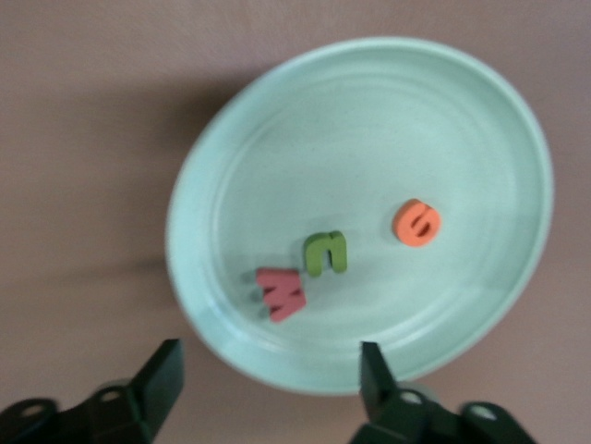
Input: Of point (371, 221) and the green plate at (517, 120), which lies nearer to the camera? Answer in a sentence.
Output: Of the green plate at (517, 120) and point (371, 221), the one nearer the lens is the green plate at (517, 120).
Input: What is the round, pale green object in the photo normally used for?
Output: Serving or holding food
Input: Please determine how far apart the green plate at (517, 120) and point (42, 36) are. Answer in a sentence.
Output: distance from the green plate at (517, 120) to point (42, 36) is roughly 21.7 centimetres
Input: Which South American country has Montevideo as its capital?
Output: Uruguay
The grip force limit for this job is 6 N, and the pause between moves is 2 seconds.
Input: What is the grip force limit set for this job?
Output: The grip force limit is 6 N.
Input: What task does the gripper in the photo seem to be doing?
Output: It seems to be picking up or placing toy letters on a plate.
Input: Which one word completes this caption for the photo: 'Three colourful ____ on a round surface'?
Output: Letters
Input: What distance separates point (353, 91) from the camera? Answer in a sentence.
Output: Point (353, 91) is at a depth of 16.8 centimetres.
